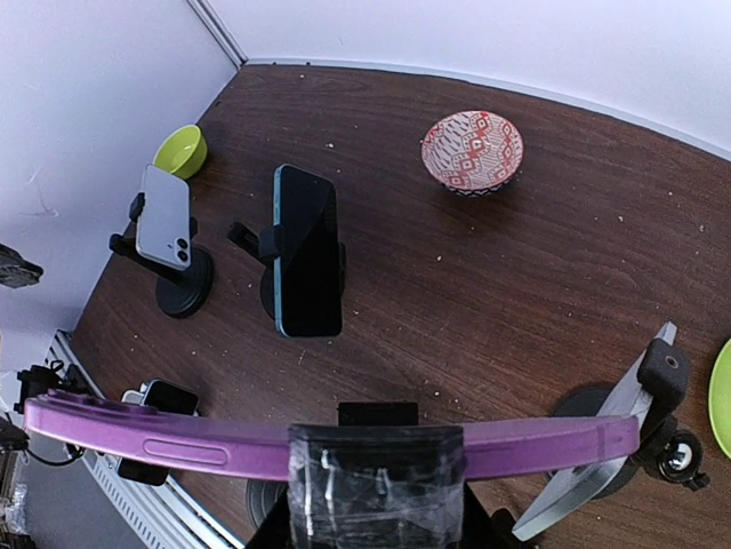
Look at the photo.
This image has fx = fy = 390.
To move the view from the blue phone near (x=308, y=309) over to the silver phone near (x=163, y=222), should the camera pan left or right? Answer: left
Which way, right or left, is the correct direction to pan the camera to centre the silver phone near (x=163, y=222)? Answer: left
